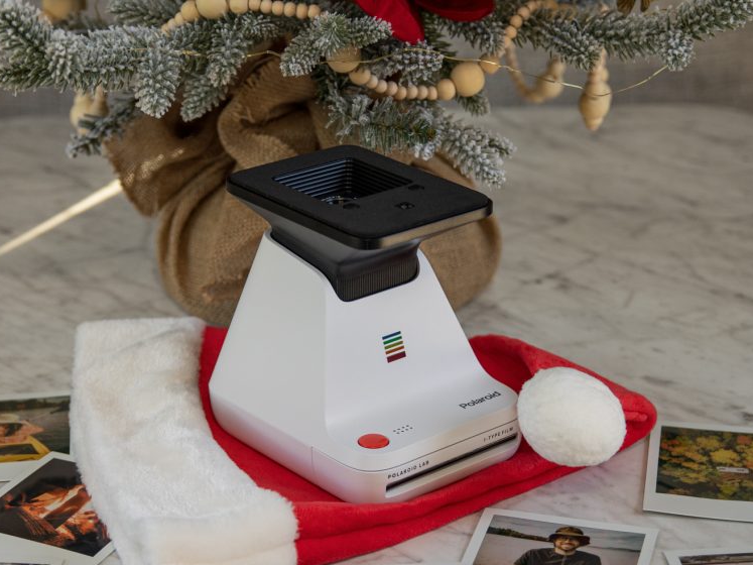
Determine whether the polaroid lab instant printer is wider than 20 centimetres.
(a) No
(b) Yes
a

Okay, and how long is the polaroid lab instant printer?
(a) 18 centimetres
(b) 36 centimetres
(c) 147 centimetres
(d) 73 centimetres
a

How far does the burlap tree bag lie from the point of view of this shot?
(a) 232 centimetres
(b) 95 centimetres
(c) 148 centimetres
b

